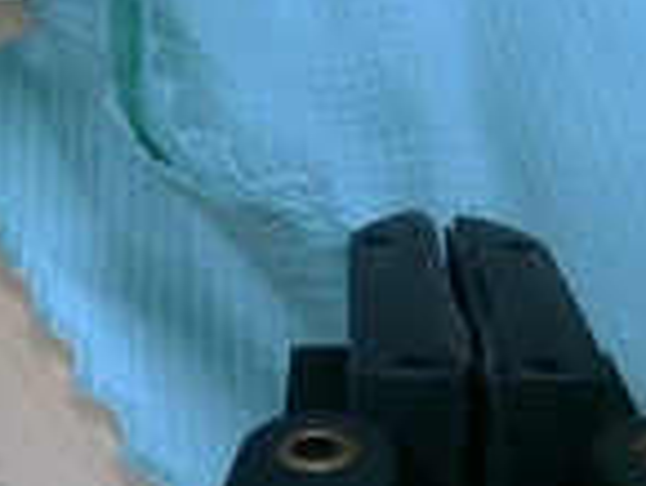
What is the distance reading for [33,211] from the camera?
160mm

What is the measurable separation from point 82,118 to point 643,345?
10.2 cm

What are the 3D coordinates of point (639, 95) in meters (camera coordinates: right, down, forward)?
(0.046, -0.021, 0.139)

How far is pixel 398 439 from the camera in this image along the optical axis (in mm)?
75

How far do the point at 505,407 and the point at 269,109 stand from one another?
0.292 feet

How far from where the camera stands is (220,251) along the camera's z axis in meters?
0.145

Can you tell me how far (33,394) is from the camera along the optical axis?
0.144 meters

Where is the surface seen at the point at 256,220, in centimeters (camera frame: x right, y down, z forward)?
(-0.9, -0.3, 13.1)

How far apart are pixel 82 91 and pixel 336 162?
5.4 centimetres

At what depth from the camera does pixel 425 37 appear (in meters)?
0.152

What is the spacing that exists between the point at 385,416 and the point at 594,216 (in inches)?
2.46

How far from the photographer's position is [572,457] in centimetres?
7.3

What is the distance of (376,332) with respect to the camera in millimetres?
79

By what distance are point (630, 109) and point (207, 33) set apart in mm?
70

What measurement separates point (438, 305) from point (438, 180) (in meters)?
0.053

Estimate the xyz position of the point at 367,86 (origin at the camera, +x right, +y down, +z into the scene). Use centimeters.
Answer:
(0.7, -2.4, 15.0)

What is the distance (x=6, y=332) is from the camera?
0.151 metres

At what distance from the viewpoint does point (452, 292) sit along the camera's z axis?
0.089 meters
